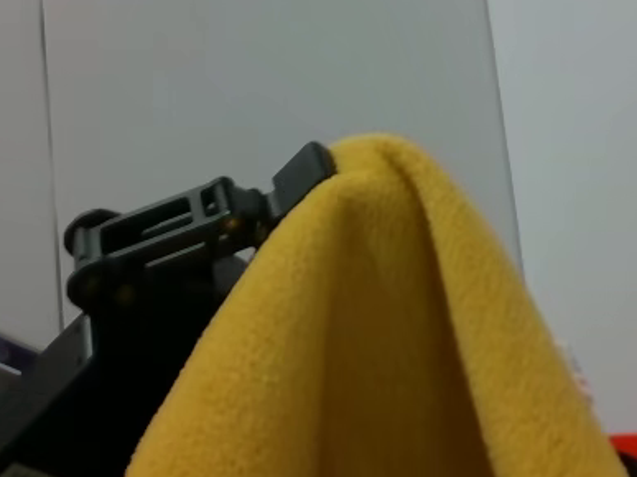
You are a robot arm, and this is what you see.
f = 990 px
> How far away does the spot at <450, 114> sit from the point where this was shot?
830 millimeters
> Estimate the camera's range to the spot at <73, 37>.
727 millimeters
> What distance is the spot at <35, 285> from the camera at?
693 millimeters
